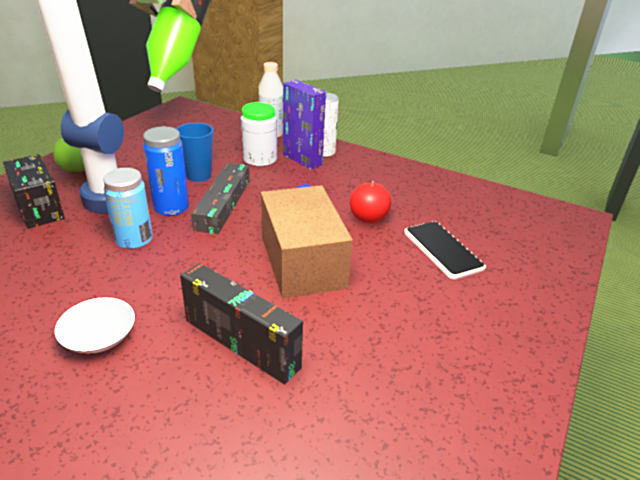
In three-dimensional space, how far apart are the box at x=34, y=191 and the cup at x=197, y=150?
298 millimetres.

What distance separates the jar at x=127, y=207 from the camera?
866 millimetres.

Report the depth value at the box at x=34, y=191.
927 millimetres.

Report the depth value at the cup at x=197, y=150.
1063 millimetres.

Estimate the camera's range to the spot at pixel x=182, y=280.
735 millimetres.

